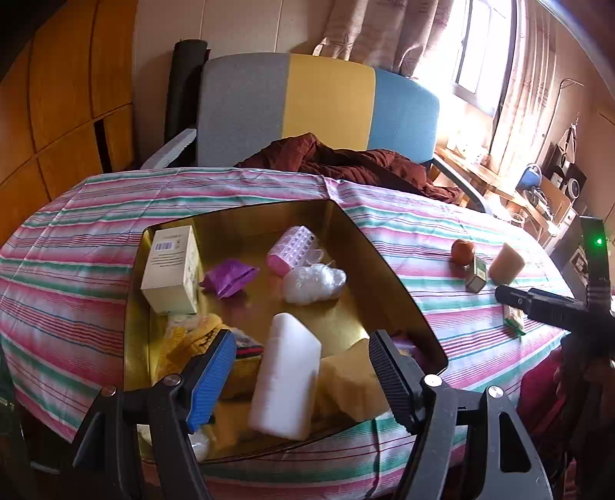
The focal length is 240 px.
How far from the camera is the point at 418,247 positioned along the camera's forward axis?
1.237 ft

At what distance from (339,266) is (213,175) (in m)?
0.351

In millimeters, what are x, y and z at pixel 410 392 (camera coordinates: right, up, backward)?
(37, -42, -67)

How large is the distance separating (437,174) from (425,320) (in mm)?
1408

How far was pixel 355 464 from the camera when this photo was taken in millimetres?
153

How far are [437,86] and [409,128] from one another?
0.526 metres

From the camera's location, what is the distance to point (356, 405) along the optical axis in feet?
0.452

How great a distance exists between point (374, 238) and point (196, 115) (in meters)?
0.977

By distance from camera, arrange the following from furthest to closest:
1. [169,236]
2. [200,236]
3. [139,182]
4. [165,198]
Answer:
[139,182] → [165,198] → [200,236] → [169,236]

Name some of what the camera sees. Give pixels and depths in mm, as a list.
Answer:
- white foam block (286, 372): 158 mm
- shiny gold tray (388, 269): 250 mm
- cream box (172, 269): 216 mm

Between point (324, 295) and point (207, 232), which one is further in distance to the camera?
point (207, 232)

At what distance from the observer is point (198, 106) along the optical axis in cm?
76.2

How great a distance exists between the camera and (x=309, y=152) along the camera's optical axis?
2.014 ft

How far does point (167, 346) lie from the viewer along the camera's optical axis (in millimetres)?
189

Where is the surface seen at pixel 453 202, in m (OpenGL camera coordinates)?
(0.516, 0.228, -0.665)

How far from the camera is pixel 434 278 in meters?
0.329

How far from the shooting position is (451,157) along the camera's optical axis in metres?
1.032

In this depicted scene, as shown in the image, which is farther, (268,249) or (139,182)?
(139,182)
